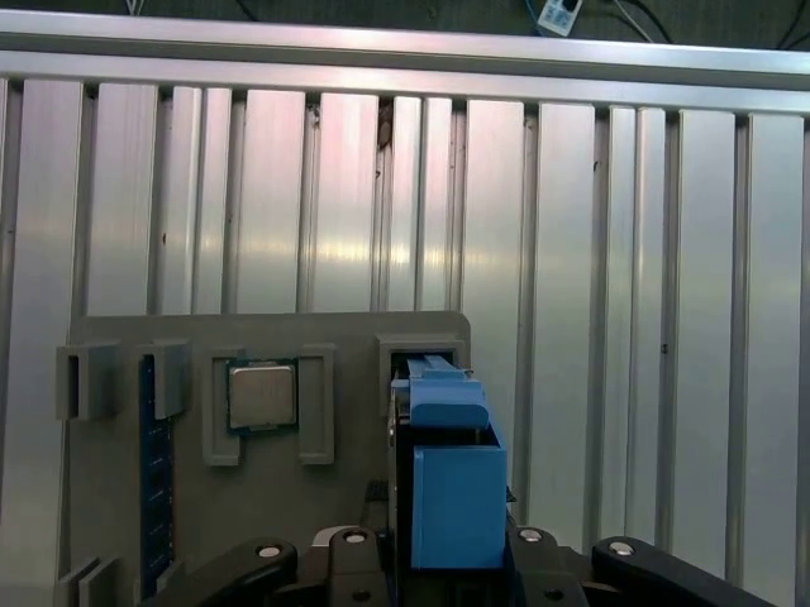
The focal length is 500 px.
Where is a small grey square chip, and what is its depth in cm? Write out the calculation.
Position in the image: (260, 386)
Edge pixels: (229, 395), (294, 395)
Apparent size = 294 − 229 = 65 px
Physical size ≈ 3.1 cm
Depth = focal length × physical size ÷ apparent size = 500 × 3.1 ÷ 65 = 23.8 cm
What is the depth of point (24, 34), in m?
0.269
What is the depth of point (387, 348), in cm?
23.0
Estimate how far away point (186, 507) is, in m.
0.257
